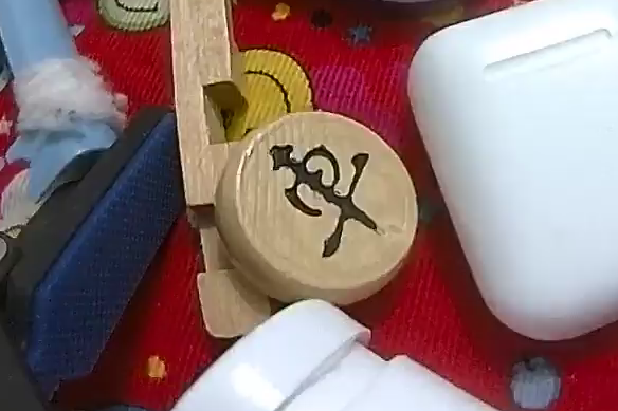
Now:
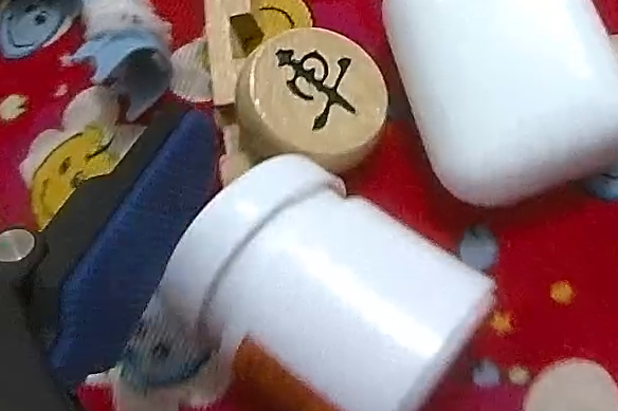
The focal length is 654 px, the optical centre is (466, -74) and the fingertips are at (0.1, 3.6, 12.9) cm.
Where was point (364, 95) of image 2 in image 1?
[388, 204]
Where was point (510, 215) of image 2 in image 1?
[577, 346]
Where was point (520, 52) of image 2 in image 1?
[595, 150]
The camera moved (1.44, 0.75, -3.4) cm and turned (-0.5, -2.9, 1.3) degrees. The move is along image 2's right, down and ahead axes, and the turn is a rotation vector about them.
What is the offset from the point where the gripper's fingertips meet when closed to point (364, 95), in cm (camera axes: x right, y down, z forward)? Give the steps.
Same point in image 1: (388, 204)
Lens distortion: too large to triangulate
Estimated depth: about 12.8 cm
Right of the camera = (x - centre x) * depth / focal length = (364 - 466) * 12.8 / 654 = -2.0 cm
Down from the camera = (y - centre y) * depth / focal length = (95 - (-74)) * 12.8 / 654 = 3.3 cm
From the fingertips = (right, down, depth) - fingertips = (-2.0, 3.3, 12.8) - (0.1, 3.6, 12.9) = (-2.1, -0.3, -0.1) cm
Between the fingers? maybe
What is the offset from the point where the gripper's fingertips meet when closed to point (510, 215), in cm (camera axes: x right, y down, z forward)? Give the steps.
Same point in image 1: (577, 346)
Lens distortion: too large to triangulate
Estimated depth: about 12.2 cm
Right of the camera: about 0.9 cm
Down from the camera: about 5.8 cm
From the fingertips = (right, down, depth) - fingertips = (0.9, 5.8, 12.2) - (0.1, 3.6, 12.9) = (0.8, 2.2, -0.7) cm
Between the fingers? no
